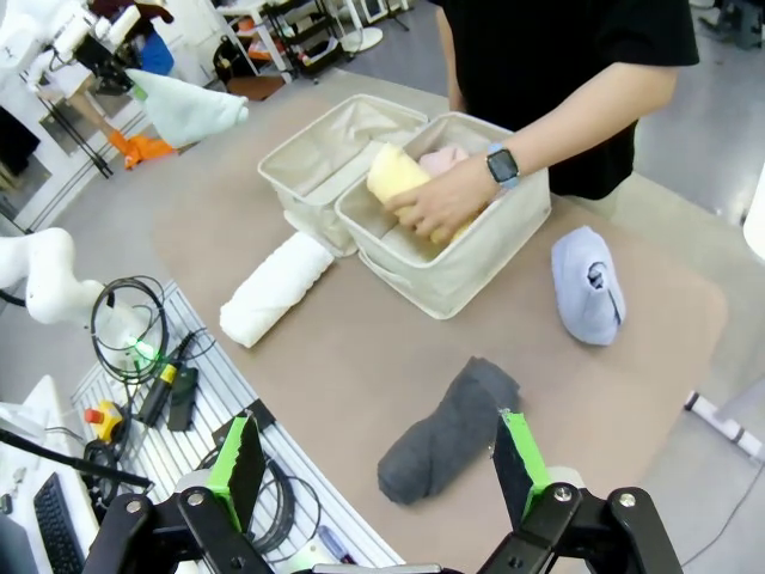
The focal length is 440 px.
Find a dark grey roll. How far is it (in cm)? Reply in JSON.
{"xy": [448, 432], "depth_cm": 49.3}
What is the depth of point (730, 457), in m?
1.082
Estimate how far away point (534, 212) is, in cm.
64.8
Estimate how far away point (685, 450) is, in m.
1.163
